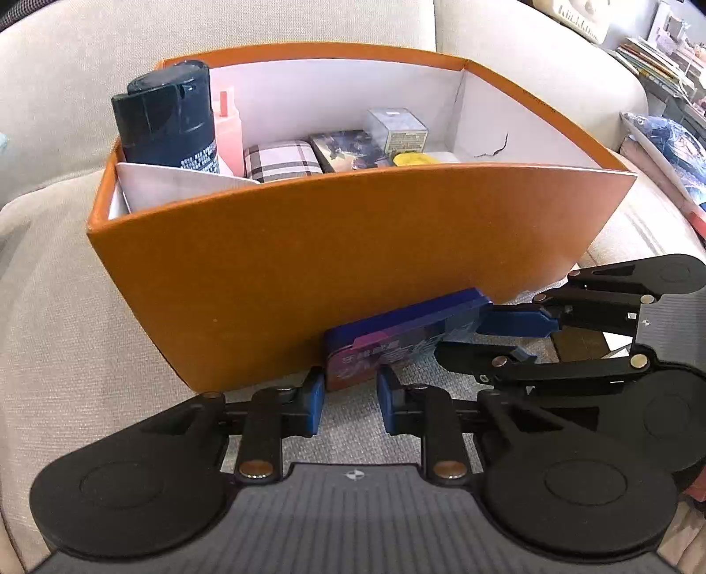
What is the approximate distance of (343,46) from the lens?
0.790 ft

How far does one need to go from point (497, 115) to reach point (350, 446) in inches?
12.46

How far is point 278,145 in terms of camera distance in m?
0.285

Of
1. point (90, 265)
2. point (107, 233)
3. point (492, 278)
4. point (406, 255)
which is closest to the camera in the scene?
point (107, 233)

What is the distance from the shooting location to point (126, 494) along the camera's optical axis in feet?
0.149

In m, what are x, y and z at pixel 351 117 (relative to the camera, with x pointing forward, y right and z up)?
(0.295, 0.001, 0.185)

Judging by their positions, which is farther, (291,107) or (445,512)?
(291,107)

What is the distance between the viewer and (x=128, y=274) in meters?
0.077

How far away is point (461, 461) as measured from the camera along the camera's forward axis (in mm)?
64

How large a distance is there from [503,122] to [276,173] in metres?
0.221

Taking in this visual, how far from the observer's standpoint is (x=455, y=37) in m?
0.366

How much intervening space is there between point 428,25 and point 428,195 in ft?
1.476

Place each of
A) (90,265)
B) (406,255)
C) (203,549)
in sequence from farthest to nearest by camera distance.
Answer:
(90,265), (406,255), (203,549)

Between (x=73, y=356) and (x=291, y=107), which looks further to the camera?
(x=291, y=107)

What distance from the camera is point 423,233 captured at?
117mm

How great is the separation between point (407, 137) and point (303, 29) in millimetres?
216

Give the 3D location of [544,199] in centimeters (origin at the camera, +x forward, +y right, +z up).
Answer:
(12.9, 8.9, 4.8)

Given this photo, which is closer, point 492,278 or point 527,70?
point 492,278

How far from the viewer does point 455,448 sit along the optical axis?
0.069 metres

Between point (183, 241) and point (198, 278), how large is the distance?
16mm

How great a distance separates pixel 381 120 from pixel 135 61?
32.3 centimetres

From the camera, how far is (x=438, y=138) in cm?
33.8

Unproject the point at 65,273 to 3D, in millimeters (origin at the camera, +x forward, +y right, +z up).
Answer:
(224, -266, 27)
